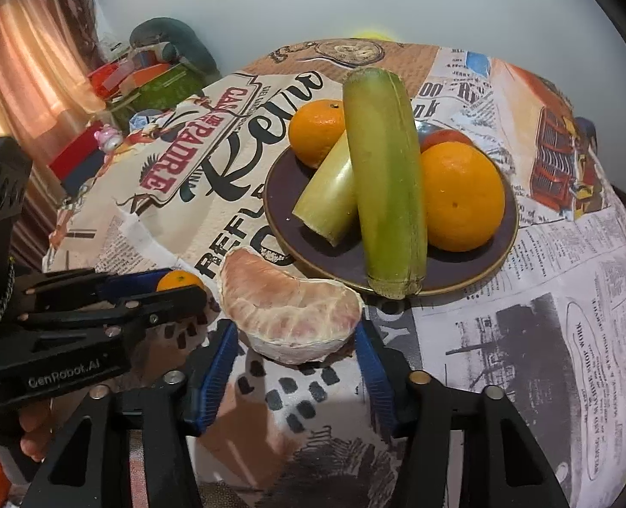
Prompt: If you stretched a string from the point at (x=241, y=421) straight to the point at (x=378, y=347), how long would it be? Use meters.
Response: 0.080 meters.

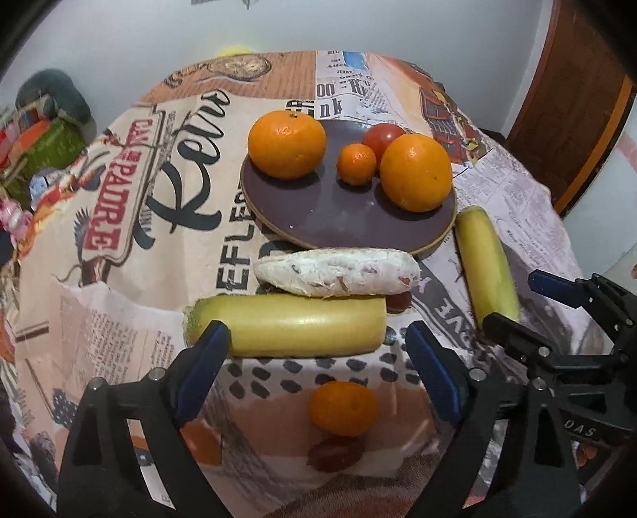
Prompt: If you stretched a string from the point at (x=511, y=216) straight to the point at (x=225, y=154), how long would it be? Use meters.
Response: 0.329 meters.

